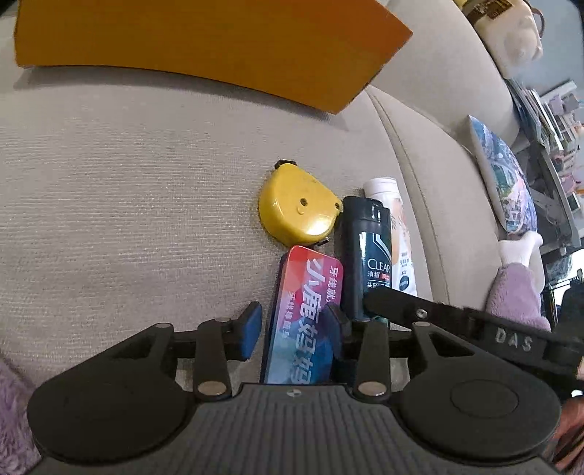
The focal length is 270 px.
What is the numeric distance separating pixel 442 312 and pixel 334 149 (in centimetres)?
17.8

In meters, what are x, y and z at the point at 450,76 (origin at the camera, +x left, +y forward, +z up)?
(-0.365, 0.469, 0.375)

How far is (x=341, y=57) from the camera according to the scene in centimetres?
17.6

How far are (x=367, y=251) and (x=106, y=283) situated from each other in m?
0.16

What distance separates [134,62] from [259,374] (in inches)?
8.47

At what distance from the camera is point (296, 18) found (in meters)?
0.14

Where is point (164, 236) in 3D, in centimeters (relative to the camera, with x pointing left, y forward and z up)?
(7.1, 14.0, 0.2)

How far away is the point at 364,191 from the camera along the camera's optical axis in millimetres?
251

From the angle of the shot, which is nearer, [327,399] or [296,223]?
[327,399]

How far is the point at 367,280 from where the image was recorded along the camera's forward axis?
6.85 inches

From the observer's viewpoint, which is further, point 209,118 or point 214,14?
point 209,118

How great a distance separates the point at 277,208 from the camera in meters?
0.17

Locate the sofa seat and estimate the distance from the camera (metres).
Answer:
(128, 205), 0.133 metres

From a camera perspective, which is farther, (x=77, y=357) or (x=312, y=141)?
(x=312, y=141)

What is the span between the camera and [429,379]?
5.7 centimetres

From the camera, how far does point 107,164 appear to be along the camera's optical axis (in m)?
0.13

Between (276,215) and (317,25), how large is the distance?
0.14 m

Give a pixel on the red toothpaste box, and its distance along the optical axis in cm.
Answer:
(305, 318), 15.2 cm

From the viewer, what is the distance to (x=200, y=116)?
176 millimetres
